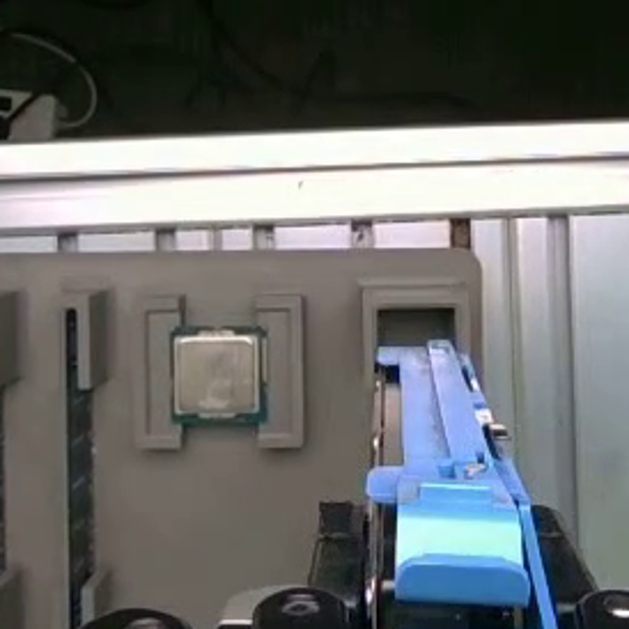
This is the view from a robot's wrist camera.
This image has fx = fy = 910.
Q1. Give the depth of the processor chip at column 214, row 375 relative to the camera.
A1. I'd say 34.9 cm.

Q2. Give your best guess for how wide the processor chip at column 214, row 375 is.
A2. About 3.6 cm, judging by the image.

